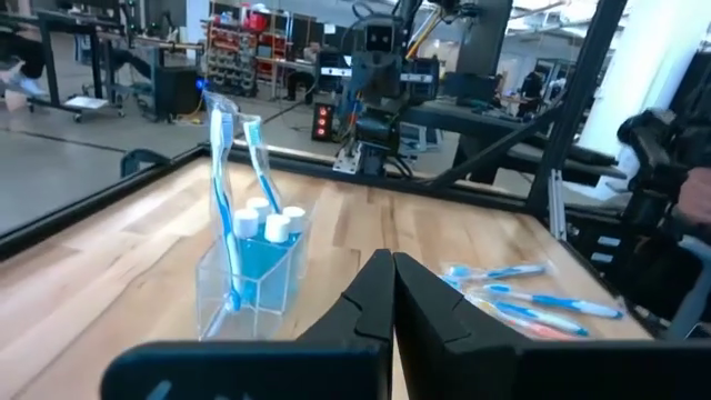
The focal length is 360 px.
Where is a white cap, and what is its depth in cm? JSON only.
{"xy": [278, 221], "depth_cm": 34.8}
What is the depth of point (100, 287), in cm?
37.3
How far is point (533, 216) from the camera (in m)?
0.772
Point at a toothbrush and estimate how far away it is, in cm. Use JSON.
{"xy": [571, 305], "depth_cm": 47.8}
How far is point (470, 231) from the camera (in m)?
0.654
